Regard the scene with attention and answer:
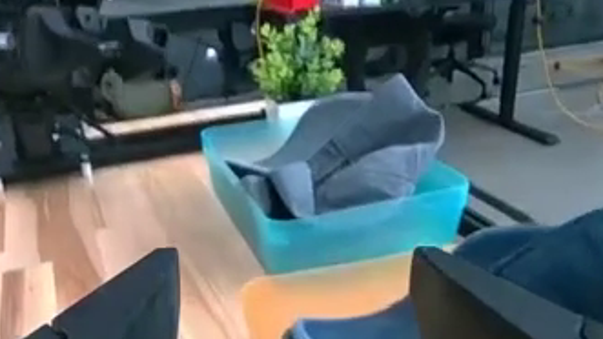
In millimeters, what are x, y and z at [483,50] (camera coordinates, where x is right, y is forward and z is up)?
(1265, 4264, 837)

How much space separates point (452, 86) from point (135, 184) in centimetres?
374.9

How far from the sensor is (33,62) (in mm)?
478

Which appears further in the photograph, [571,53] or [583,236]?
[571,53]

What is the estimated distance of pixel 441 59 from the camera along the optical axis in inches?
168.28

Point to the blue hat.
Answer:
[576, 303]

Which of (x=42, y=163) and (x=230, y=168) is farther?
(x=42, y=163)

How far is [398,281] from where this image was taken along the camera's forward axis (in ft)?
1.345

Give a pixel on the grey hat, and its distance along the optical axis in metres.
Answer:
(357, 152), 0.614 metres

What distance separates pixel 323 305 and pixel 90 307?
0.332 meters

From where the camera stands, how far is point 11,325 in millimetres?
448

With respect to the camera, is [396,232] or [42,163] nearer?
[396,232]

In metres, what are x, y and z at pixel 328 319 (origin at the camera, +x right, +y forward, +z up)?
(0.016, 0.369, -0.093)

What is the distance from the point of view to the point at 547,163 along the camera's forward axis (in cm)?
303.4

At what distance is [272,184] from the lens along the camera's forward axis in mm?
526

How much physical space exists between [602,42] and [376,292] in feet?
18.106

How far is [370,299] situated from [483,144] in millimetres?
3065

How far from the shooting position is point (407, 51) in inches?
150.74

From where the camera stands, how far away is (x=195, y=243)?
1.861 ft
